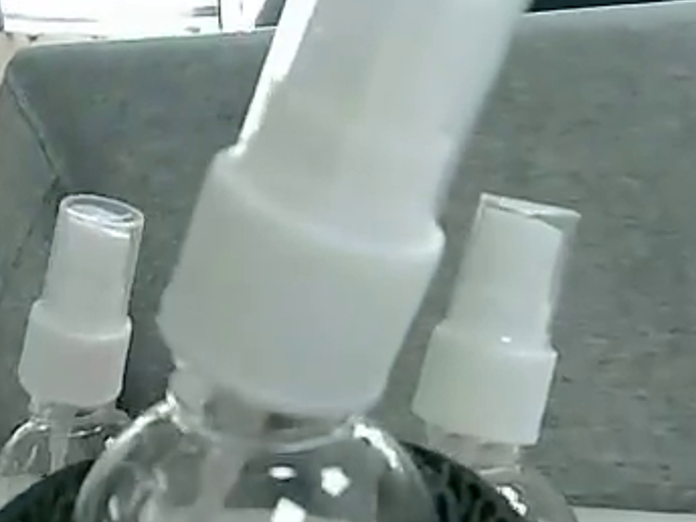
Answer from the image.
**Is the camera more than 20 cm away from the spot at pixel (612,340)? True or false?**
True

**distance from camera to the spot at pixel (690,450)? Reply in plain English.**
The scene depth at the spot at pixel (690,450) is 40.1 cm.

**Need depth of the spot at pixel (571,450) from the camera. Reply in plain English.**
The scene depth at the spot at pixel (571,450) is 40.3 cm.

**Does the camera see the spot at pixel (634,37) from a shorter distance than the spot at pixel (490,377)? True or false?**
False

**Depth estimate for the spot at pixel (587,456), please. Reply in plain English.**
The distance between the lens and the spot at pixel (587,456) is 40.3 cm.

